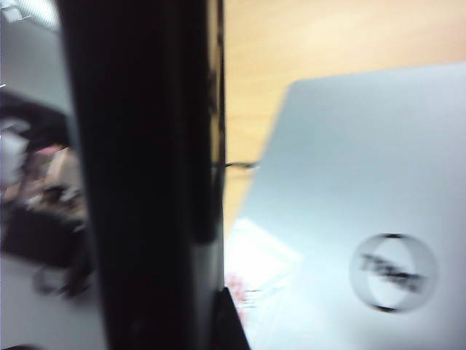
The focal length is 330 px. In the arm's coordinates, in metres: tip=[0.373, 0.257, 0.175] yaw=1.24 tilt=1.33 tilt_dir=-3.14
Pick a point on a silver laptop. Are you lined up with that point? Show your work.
Silver laptop: at (345, 253)
Spot straight below the gripper: (418, 347)
Offset right in the image ≈ -0.029 m
Offset up in the image ≈ 0.053 m
Image right, in the arm's axes = (cos(yaw), sin(yaw)) = (cos(1.24), sin(1.24)) = (0.325, 0.946)
Image up, in the arm's axes = (-sin(yaw), cos(yaw)) = (-0.946, 0.325)
Move = offset right × image right + offset up × image up = -0.029 × (0.325, 0.946) + 0.053 × (-0.946, 0.325) = (-0.060, -0.010) m
Target = tip + move = (0.373, 0.257) + (-0.060, -0.010) = (0.313, 0.247) m
Length of the move = √((-0.060)² + (-0.010)²) = 0.061 m
Lined up (within 0.02 m)? 0.061 ≥ 0.02, so no
